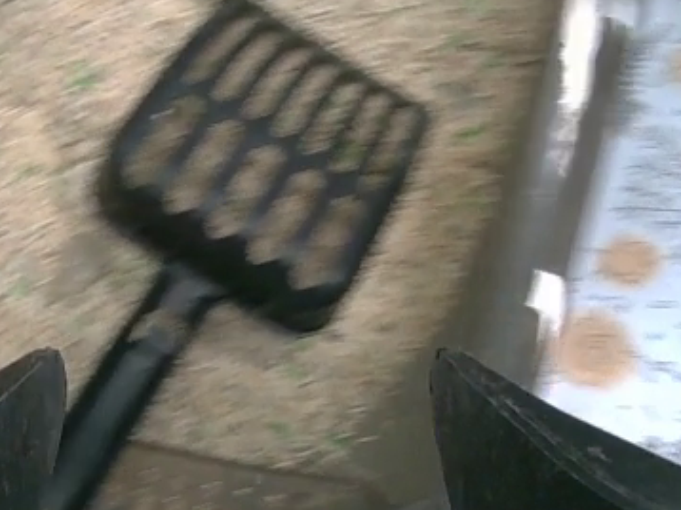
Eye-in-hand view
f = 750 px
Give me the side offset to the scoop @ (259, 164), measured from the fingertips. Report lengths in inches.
0.1 to the right
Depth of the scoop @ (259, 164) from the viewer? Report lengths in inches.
9.8
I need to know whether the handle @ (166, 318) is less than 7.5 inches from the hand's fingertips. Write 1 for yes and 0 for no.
1
